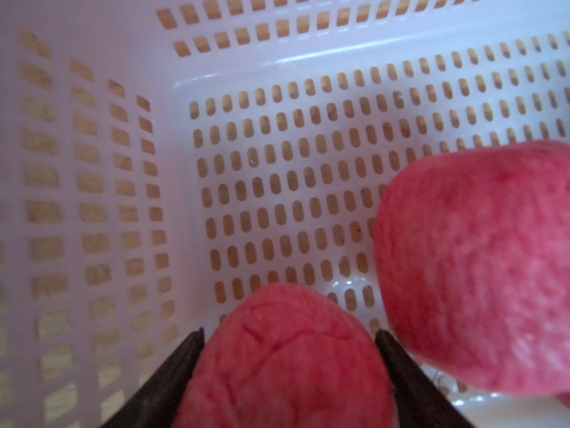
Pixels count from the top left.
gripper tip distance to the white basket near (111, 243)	7.8 cm
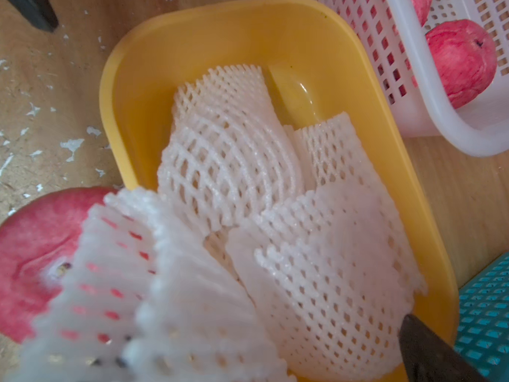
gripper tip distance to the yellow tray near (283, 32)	18.5 cm
